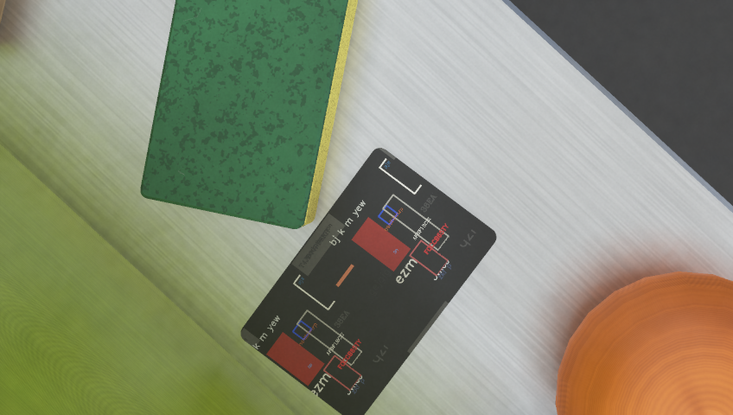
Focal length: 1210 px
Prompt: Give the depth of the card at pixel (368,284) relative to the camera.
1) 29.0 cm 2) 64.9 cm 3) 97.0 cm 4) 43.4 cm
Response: 4

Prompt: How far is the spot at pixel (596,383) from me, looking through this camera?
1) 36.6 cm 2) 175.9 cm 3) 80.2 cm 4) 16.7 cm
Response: 1

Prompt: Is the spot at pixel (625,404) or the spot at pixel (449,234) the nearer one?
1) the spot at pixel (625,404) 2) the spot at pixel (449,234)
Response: 1

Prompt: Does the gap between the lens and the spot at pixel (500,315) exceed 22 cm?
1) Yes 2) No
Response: 1

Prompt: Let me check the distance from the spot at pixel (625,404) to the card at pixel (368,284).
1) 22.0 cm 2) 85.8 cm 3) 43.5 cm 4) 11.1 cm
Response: 4

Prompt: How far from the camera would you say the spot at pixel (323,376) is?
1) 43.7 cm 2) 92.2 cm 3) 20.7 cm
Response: 1

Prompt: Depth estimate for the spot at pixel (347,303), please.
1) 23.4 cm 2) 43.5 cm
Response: 2

